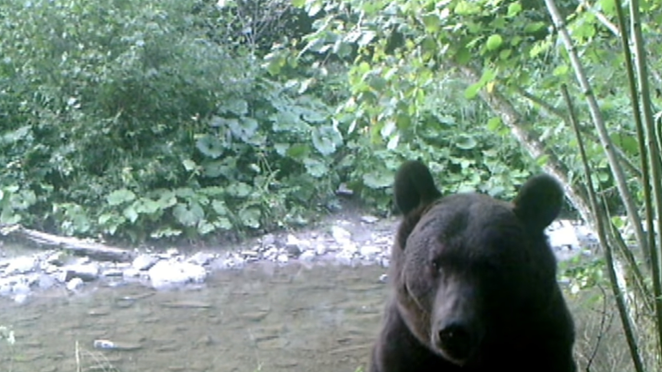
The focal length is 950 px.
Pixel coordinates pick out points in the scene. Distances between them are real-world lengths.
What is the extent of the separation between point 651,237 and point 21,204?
374 inches

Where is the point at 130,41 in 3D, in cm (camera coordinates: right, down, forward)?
(-239, -172, 1130)

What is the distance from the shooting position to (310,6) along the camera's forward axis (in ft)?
15.2

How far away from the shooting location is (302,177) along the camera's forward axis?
9920 millimetres

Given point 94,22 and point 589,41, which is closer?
point 589,41

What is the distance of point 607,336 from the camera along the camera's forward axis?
4.86 metres

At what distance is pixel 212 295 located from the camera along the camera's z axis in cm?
924

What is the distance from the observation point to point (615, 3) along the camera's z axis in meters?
2.57

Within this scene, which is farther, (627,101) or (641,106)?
(627,101)

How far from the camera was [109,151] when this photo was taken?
11.2 meters

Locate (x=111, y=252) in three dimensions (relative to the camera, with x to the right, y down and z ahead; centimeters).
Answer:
(-242, 73, 1043)

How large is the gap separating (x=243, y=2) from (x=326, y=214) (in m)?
2.41

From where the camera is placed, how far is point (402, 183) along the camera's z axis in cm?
275

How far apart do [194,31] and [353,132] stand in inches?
157

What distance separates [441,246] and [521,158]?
3656 mm

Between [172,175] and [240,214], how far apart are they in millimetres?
1049

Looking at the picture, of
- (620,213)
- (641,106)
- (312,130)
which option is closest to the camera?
(641,106)

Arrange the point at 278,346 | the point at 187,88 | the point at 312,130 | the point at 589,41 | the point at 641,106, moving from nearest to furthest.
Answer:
the point at 641,106 → the point at 589,41 → the point at 278,346 → the point at 312,130 → the point at 187,88

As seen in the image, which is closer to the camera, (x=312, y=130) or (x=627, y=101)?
(x=627, y=101)

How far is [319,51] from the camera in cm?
472

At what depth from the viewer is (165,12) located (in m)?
11.8

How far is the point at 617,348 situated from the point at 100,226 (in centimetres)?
718

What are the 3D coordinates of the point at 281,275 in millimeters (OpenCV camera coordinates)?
(-503, 900, 9514)
